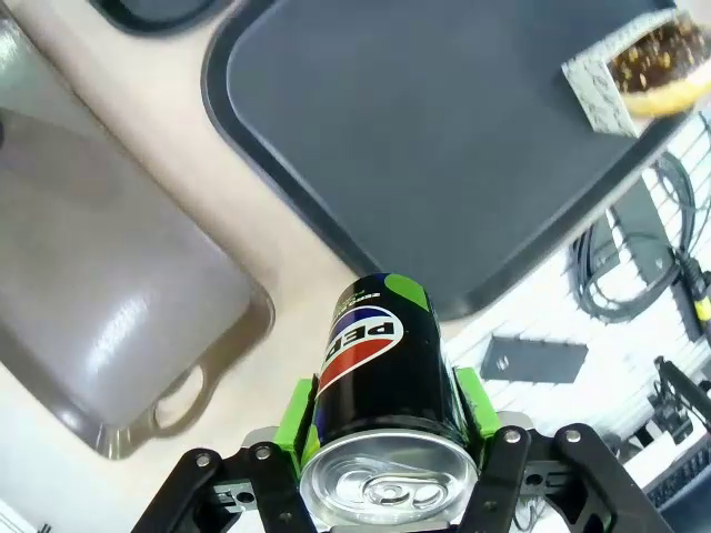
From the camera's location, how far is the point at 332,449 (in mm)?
94

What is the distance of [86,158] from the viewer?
0.24 meters

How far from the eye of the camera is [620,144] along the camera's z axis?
257mm

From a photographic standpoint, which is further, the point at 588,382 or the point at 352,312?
the point at 588,382

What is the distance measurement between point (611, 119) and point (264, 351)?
0.31 m

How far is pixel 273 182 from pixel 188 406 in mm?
215

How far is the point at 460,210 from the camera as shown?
0.28m

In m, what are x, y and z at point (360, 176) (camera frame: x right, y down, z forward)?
(-0.002, -0.075, 0.262)

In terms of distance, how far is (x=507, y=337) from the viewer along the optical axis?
19.33 inches

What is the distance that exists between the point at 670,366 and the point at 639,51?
1.394ft

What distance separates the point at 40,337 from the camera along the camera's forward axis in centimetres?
30.0

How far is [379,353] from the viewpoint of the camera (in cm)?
12.3

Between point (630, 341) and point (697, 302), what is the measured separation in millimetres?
130

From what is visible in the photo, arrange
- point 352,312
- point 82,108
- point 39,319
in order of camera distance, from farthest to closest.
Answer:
point 39,319
point 82,108
point 352,312

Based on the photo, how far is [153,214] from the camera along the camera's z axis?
10.32 inches

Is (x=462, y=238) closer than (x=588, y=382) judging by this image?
Yes

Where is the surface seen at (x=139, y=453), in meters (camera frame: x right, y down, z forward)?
(-0.245, 0.182, 0.366)

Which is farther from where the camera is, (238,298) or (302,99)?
(238,298)

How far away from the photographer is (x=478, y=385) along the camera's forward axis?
12.7 centimetres

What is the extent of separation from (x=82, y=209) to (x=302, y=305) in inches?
7.62

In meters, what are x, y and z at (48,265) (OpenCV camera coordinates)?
(-0.273, -0.018, 0.272)

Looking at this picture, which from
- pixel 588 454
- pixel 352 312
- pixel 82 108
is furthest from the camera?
pixel 82 108

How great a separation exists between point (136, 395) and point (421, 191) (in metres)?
0.31
